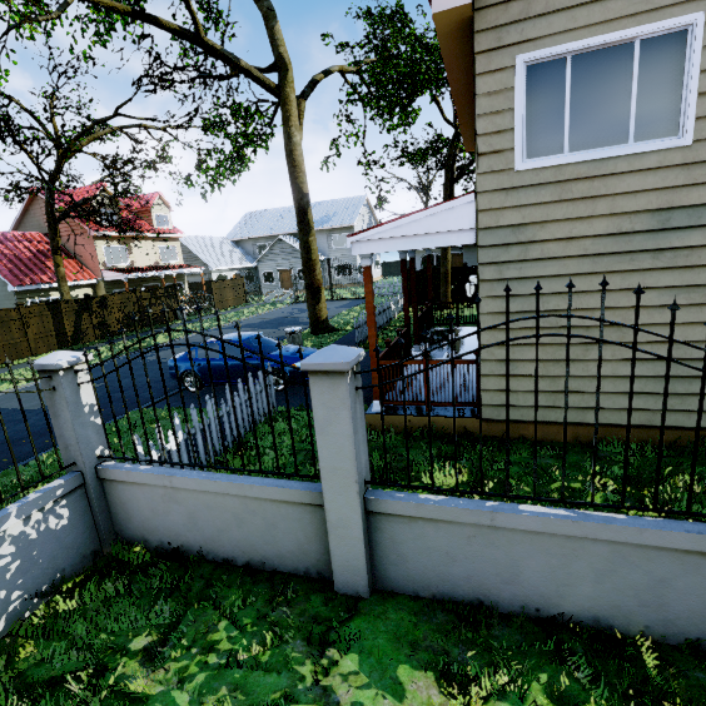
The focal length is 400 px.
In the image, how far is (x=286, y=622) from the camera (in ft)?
11.8

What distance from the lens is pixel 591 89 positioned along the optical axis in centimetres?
515

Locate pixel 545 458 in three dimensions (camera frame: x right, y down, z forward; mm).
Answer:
(2813, 1545, 5896)

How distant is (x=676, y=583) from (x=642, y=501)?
2.07m

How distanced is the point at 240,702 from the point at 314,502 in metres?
1.52

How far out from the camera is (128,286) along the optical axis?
94.1ft

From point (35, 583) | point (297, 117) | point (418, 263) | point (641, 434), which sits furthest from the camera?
point (418, 263)

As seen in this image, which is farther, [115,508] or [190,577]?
[115,508]

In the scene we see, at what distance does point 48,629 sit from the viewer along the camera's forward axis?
3.74m

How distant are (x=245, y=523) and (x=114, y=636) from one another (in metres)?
1.45

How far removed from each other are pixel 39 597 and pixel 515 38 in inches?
339

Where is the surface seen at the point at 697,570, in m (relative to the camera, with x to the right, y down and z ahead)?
(2.49, 1.57, 2.92)

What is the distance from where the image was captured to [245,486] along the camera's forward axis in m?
4.03

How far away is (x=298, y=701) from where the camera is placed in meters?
2.94

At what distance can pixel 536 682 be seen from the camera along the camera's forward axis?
115 inches

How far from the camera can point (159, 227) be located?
31.5 metres

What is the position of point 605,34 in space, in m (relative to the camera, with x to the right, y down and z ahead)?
(3.08, -3.89, 4.93)

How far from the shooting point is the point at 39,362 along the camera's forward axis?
4.32 meters

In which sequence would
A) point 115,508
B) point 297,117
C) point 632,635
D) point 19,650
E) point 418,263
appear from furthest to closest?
point 418,263 > point 297,117 > point 115,508 > point 19,650 > point 632,635

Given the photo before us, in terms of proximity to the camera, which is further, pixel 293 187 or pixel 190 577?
pixel 293 187

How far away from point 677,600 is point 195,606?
409 cm

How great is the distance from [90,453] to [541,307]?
6238 millimetres

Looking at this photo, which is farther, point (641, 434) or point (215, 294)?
point (215, 294)
